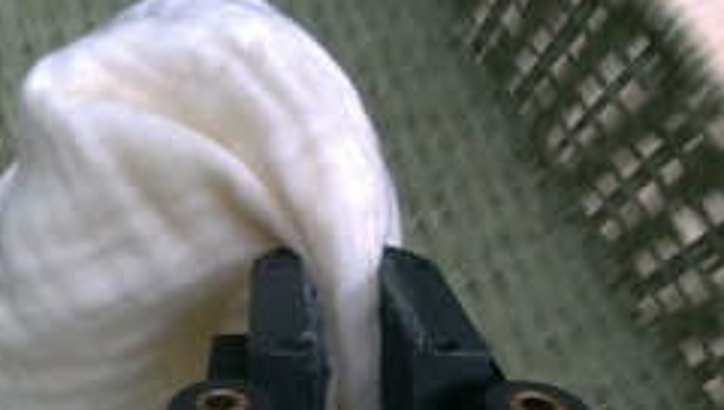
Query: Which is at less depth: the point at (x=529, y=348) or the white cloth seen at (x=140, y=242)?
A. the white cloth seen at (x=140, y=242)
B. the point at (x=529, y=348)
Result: A
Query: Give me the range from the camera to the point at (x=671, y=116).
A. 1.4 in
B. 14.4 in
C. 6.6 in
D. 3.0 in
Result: C
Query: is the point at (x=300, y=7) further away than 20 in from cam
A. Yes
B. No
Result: B
